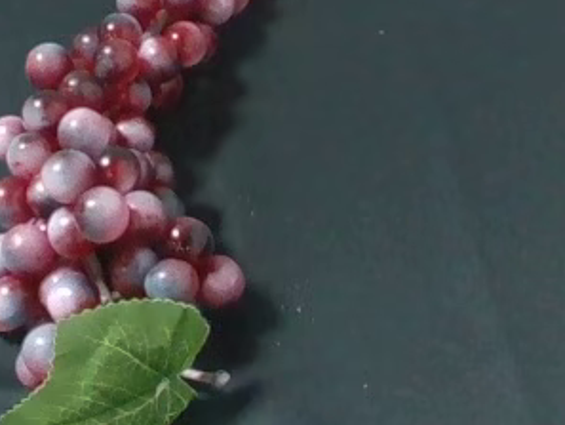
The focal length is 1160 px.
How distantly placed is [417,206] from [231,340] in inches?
3.84

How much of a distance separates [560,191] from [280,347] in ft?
0.439

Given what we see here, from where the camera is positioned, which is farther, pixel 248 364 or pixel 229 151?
pixel 229 151

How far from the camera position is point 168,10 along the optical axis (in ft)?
1.708

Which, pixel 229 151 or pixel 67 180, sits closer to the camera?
pixel 67 180

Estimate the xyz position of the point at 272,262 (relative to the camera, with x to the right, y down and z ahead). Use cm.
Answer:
(-0.4, 2.0, 46.1)

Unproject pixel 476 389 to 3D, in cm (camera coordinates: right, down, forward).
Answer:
(6.8, 6.3, 42.3)

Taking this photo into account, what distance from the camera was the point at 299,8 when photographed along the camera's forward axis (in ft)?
1.833

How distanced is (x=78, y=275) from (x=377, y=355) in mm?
114

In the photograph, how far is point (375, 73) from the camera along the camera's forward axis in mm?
528

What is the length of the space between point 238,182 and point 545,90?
14.0cm

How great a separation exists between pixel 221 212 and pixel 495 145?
119 mm

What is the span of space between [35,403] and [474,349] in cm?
16.2

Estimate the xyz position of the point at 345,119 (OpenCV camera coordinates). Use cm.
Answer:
(2.7, -4.1, 51.0)

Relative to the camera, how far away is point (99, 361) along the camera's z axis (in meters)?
0.378

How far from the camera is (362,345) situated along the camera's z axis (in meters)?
0.435

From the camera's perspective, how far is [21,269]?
1.336ft

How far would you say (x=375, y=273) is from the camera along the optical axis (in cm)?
45.6

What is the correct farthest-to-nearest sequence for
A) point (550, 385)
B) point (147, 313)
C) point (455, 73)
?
point (455, 73) > point (550, 385) > point (147, 313)

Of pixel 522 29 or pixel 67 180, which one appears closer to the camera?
pixel 67 180

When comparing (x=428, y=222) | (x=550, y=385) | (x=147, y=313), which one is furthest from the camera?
(x=428, y=222)

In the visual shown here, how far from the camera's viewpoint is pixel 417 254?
18.17 inches

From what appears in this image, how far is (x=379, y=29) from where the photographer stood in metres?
0.547
